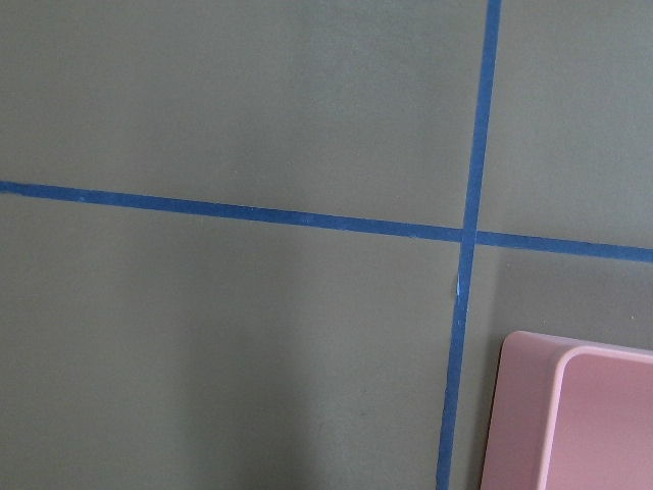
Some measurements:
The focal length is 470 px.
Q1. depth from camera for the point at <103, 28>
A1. Roughly 13.9 in.

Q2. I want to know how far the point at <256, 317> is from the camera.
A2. Looks like 13.7 in.

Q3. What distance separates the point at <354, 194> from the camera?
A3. I'd estimate 13.7 in.

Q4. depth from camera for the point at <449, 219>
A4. Roughly 13.7 in from the viewpoint.

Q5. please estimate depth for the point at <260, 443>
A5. Estimated at 13.7 in.

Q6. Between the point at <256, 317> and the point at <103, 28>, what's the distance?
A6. About 9.7 in, straight-line.

